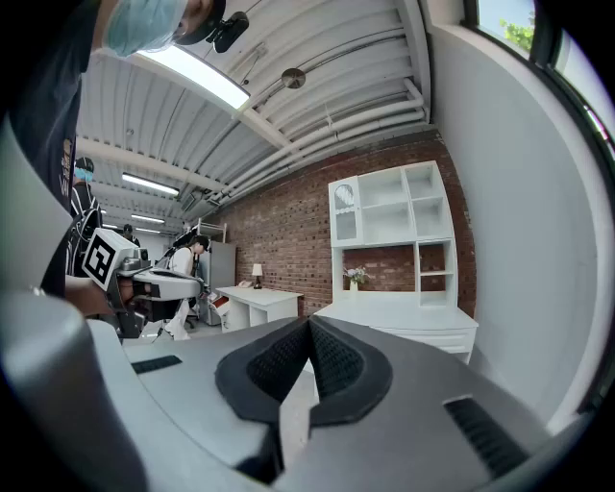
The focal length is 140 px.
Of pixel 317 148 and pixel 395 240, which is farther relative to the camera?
pixel 317 148

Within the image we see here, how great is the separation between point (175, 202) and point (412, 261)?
5759 mm

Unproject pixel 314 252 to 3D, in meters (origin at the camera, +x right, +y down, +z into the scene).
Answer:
(0.078, 0.117, 1.807)

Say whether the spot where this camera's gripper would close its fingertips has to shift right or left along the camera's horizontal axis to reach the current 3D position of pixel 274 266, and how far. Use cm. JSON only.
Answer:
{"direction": "left", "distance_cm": 51.1}

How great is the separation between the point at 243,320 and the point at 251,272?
33.32 inches

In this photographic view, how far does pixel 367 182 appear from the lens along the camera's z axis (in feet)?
4.40

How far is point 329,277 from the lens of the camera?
1.67 m

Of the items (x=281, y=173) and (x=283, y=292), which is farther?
(x=281, y=173)

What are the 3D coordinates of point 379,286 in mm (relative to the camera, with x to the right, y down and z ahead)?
(710, 443, 1349)

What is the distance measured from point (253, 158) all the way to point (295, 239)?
1709 mm

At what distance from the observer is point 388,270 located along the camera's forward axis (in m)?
1.32

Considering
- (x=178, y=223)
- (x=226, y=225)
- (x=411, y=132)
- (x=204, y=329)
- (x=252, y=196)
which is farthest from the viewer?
(x=178, y=223)

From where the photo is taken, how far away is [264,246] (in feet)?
7.66

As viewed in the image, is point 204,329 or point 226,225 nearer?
point 204,329

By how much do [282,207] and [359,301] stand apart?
1715mm

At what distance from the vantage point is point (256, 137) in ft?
6.12

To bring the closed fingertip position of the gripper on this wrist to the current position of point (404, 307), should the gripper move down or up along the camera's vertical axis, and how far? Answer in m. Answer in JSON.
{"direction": "down", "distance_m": 0.453}

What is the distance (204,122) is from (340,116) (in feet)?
6.16

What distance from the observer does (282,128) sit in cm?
177.8

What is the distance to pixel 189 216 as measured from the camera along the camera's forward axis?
4297mm

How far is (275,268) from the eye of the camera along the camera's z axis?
7.034 feet

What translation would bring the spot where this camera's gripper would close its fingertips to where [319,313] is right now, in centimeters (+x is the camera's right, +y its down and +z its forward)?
(8.8, 46.8, 89.9)

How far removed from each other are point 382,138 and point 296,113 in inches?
44.94

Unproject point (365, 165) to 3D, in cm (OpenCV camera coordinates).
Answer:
(68.5, -92.5, 156.3)

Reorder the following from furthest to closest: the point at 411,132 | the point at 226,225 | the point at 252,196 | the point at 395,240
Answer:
the point at 226,225 > the point at 252,196 > the point at 411,132 > the point at 395,240

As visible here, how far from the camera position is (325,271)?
1.70m

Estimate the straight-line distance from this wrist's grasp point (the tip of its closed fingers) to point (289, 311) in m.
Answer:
1.68
